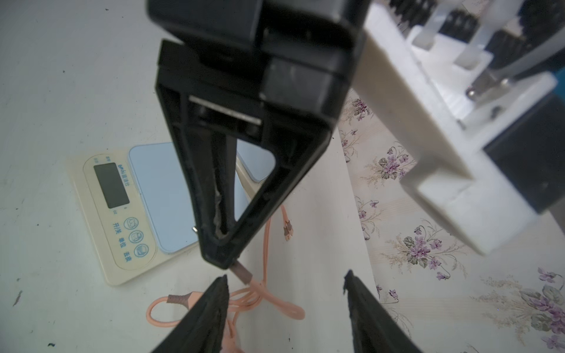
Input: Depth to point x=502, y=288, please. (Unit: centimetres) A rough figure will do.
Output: 37 cm
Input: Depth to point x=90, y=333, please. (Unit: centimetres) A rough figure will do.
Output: 18 cm
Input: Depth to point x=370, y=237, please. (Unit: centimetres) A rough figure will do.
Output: 56 cm
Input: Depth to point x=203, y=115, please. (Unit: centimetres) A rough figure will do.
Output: 8 cm
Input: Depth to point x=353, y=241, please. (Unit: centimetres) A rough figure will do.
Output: 52 cm
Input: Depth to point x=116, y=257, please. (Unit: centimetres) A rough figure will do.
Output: 20 cm
